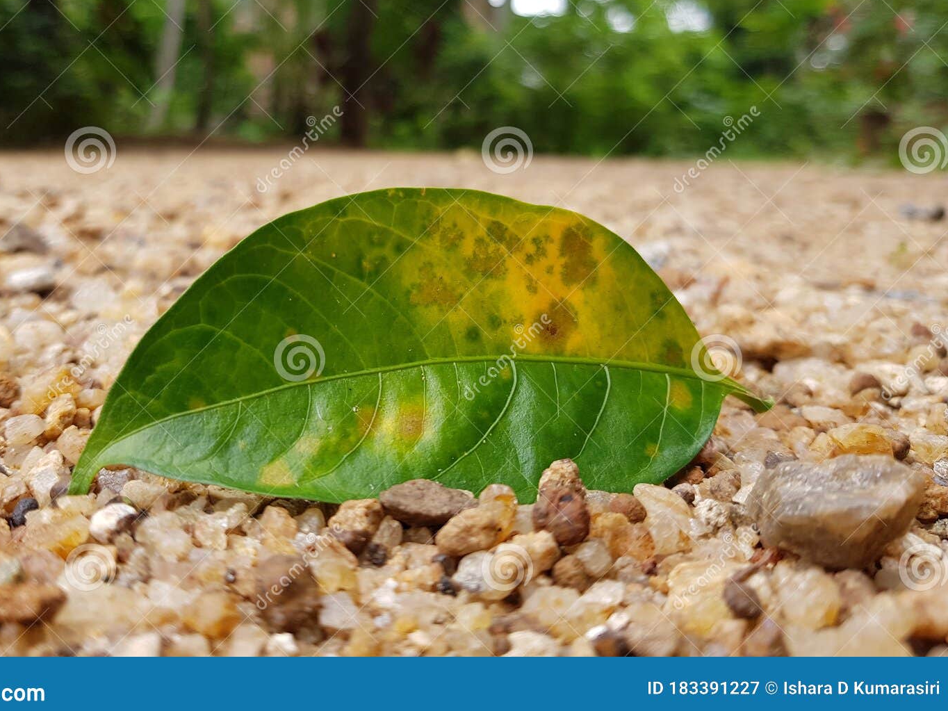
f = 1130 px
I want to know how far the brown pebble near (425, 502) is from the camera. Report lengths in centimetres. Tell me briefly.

The depth is 13.8 centimeters.

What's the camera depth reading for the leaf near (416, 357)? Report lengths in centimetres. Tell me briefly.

14.3 centimeters or so.

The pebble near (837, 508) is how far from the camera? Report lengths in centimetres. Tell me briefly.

Roughly 12.7 centimeters.

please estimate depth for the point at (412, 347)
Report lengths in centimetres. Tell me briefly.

Its depth is about 14.3 centimeters.

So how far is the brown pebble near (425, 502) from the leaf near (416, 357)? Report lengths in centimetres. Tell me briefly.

Straight line: 1.8 centimeters.

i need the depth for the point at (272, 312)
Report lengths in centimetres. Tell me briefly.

Roughly 13.8 centimeters.

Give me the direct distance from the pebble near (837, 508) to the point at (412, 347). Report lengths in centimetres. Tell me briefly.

Around 5.3 centimeters, point to point.

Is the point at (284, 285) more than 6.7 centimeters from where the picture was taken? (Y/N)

Y

